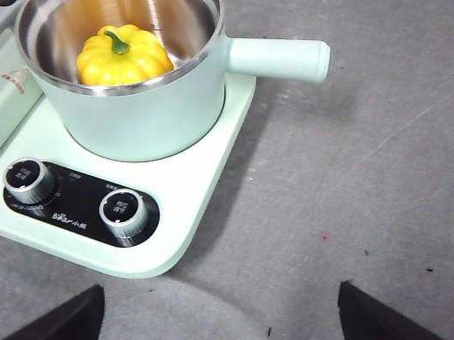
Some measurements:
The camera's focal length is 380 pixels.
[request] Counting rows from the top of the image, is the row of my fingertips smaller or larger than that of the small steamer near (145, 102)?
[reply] Larger
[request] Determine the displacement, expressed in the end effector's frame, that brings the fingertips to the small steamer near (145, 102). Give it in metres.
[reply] 0.053 metres left, 0.041 metres up and 0.175 metres forward
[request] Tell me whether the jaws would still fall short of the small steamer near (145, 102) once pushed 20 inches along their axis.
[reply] No
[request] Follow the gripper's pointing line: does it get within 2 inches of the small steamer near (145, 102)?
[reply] No
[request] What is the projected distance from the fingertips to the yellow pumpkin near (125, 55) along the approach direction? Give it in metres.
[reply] 0.240 metres
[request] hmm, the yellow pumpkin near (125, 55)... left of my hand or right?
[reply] Left
